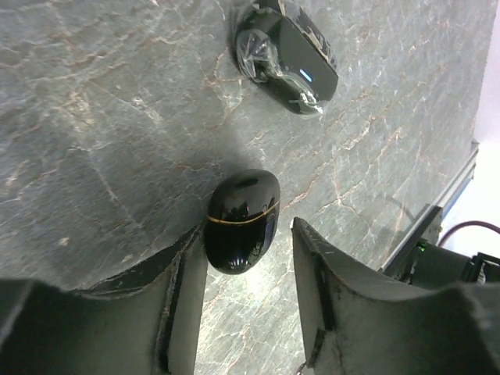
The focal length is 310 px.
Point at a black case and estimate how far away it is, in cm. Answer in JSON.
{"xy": [286, 55], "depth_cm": 13.0}
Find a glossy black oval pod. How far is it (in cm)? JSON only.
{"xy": [241, 219], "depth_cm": 12.9}
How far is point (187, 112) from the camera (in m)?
0.13
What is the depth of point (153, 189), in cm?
12.9
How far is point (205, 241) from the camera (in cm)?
13.4
